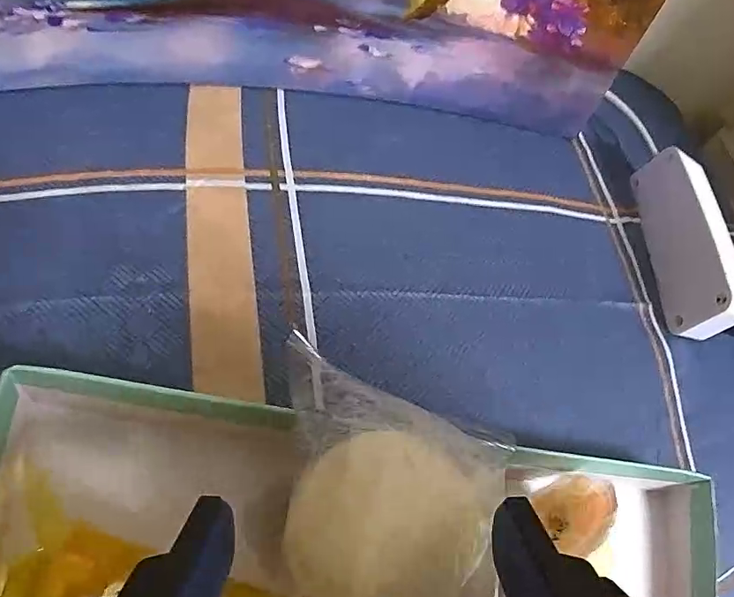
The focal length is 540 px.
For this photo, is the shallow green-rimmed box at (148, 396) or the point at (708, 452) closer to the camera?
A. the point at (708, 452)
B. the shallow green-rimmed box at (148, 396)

B

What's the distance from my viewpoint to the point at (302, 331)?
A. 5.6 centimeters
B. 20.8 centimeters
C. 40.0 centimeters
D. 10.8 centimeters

B

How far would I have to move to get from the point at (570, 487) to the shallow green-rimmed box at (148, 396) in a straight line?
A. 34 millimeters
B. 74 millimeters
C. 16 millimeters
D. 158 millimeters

D

